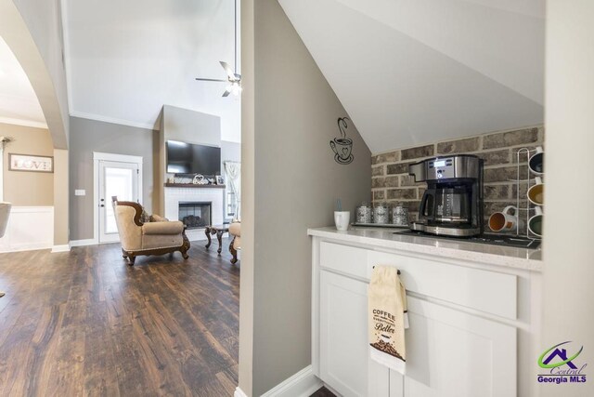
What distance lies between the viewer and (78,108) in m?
4.95

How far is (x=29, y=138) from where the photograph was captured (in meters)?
4.89

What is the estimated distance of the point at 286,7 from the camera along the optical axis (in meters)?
1.27

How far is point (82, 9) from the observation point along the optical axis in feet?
10.8

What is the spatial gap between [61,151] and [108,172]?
894 millimetres

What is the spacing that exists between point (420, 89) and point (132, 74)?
5289 mm

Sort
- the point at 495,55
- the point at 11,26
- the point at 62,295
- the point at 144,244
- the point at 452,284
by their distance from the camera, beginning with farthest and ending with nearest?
1. the point at 144,244
2. the point at 62,295
3. the point at 11,26
4. the point at 495,55
5. the point at 452,284

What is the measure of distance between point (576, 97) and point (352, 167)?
3.87 feet

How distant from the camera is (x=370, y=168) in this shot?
1.80m

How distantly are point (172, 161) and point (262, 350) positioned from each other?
17.6 feet

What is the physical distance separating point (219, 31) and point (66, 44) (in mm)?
2299

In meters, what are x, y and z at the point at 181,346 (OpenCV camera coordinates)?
(-0.81, 1.03, 1.69)

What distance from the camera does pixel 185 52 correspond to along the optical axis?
14.2 ft

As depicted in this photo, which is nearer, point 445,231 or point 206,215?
point 445,231

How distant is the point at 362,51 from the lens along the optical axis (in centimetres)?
128

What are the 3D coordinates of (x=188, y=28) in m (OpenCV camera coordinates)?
(-1.72, -2.70, 3.86)

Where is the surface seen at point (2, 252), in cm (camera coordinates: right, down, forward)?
(-536, 98, 441)

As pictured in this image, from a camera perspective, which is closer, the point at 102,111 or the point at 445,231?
the point at 445,231

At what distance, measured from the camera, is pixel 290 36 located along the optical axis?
1.31 metres

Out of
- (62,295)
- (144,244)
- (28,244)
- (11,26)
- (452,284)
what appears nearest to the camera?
(452,284)

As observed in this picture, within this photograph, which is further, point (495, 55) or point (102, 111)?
point (102, 111)

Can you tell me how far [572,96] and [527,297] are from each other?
0.55 meters

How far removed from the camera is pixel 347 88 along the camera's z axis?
4.89 ft
